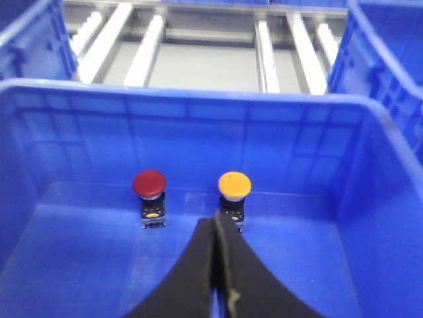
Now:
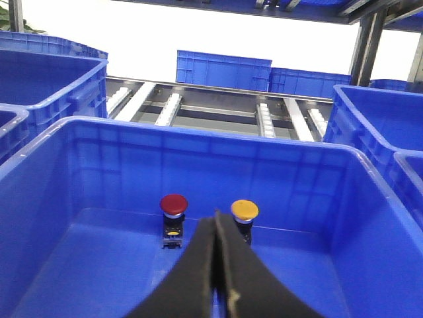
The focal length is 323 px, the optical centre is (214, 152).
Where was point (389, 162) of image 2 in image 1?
[415, 113]
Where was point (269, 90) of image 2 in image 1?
[271, 2]
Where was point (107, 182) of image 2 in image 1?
[71, 155]
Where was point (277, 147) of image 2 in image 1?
[272, 106]
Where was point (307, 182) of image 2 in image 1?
[310, 144]
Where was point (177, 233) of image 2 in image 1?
[158, 214]
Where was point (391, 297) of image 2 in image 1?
[410, 304]
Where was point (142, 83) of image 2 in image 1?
[116, 5]
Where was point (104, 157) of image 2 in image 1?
[59, 128]
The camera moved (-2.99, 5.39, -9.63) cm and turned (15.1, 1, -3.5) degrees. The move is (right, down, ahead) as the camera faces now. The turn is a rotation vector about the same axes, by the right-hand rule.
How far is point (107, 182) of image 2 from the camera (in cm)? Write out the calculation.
Same point in image 1: (71, 155)
Lens distortion: small
Without the rotation = (71, 155) rotated by (-15.1, -1, 3.5) degrees = (56, 233)
Shift in x = 56 - 107 = -51 px
Pixels from centre = 56 - 214 = -158 px
Depth = (focal length × move right - pixels from centre × move ahead) / shift = (323 × (-2.99) - (-158) × (-9.63)) / (-51) = (-965.77 - 1521.54) / (-51) = -2487.31 / (-51) = 48.8 cm
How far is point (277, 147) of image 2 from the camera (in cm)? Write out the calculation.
Same point in image 1: (272, 106)
Lens distortion: small
Without the rotation = (272, 106) rotated by (-15.1, -1, 3.5) degrees = (266, 195)
Shift in y = 195 - 147 = 48 px
Pixels from centre = 195 - 152 = 43 px
Depth = (focal length × move down - pixels from centre × move ahead) / shift = (323 × 5.39 - 43 × (-9.63)) / 48 = (1740.97 - (-414.09)) / 48 = 2155.06 / 48 = 44.9 cm
